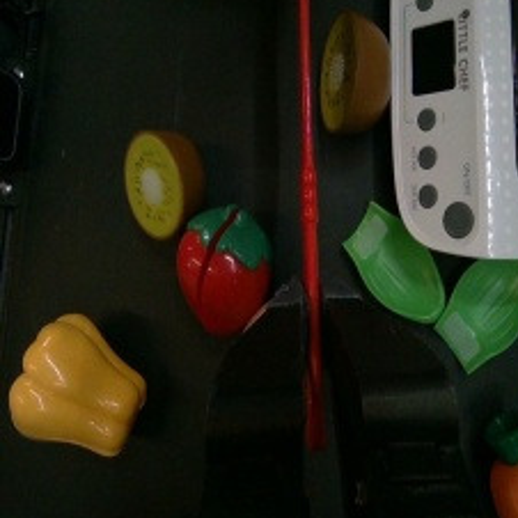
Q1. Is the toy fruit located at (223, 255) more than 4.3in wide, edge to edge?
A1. no

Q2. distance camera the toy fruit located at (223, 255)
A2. roughly 6.8in

